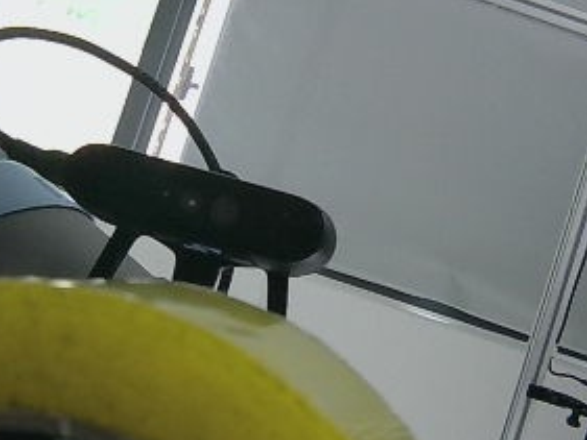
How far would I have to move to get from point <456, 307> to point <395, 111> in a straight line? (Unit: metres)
0.55 m

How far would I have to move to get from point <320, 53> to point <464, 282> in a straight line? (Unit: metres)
0.73 m

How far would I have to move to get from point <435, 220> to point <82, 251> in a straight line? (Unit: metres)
2.31 m

